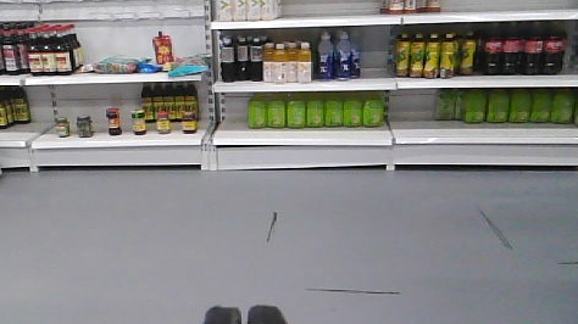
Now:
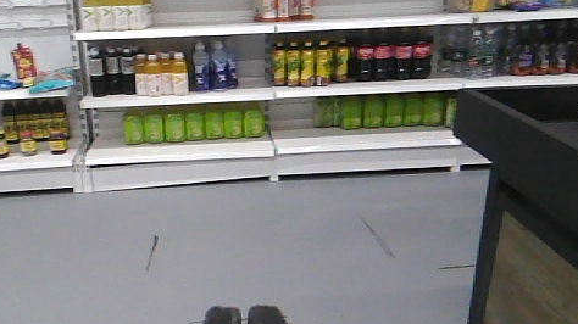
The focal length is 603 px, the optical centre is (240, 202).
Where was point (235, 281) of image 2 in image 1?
[349, 258]
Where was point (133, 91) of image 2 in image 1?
[260, 78]
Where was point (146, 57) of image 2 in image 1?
[275, 46]
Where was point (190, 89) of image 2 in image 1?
[314, 77]
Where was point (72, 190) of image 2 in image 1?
[199, 167]
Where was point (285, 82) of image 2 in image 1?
[408, 73]
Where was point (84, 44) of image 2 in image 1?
[218, 33]
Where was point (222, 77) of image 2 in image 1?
[345, 66]
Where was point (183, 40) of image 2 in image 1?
[310, 31]
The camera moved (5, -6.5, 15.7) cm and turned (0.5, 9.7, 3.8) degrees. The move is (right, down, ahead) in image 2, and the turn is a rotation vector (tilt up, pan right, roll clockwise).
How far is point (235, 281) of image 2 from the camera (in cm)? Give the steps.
Same point in image 1: (349, 258)
Lens distortion: small
With the camera's turn undone = (349, 258) rotated by (-0.5, -9.7, -3.8) degrees = (249, 258)
Shift in y = 258 − 281 = -23 px
Pixels from centre = 258 − 202 = 56 px
Depth = (focal length × move down − pixels from centre × move ahead) / shift = (603 × (-6.5) − 56 × 15.7) / (-23) = (-3919.5 − 879.2) / (-23) = -4798.7 / (-23) = 208.6 cm
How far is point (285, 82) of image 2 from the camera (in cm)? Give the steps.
Same point in image 1: (408, 73)
Lens distortion: small
With the camera's turn undone = (408, 73) rotated by (-0.5, -9.7, -3.8) degrees = (293, 75)
Shift in x = 293 − 285 = 8 px, too small to triangulate
Estimated depth ≈ 298.2 cm
